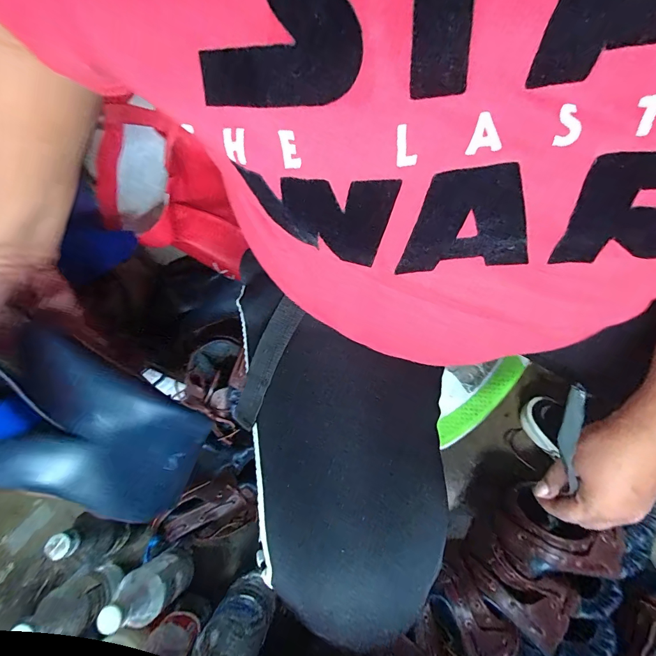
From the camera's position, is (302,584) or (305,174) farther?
(302,584)

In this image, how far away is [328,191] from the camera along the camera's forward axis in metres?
0.143

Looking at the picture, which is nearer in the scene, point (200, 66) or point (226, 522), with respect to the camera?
point (200, 66)

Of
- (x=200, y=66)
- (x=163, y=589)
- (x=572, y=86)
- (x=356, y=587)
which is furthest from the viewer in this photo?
(x=163, y=589)

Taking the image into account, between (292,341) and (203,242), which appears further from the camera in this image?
(203,242)

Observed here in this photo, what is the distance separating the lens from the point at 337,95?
0.410 feet

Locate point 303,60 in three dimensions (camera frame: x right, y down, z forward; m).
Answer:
(-0.008, -0.089, 0.123)

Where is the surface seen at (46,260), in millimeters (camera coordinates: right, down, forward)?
(-244, -59, 318)

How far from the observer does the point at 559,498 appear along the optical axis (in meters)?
0.340

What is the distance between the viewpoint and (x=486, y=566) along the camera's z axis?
20.71 inches

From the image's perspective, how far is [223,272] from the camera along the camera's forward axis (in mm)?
606

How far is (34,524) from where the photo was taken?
0.626 metres

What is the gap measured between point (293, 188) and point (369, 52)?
0.172 feet

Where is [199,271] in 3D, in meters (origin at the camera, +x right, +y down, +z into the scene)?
(-0.244, -0.107, 0.696)

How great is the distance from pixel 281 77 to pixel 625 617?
2.429 ft

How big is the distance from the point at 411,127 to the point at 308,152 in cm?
3.8

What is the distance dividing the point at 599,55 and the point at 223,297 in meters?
0.611

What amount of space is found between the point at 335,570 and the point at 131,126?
636mm

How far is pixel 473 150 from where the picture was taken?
12.5 cm

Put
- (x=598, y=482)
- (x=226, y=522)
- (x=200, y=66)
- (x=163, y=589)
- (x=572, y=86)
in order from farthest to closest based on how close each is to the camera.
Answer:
(x=226, y=522), (x=163, y=589), (x=598, y=482), (x=200, y=66), (x=572, y=86)

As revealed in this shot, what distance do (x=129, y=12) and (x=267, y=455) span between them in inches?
10.09

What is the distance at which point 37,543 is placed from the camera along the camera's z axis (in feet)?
2.025

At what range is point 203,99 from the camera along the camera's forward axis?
0.144 meters
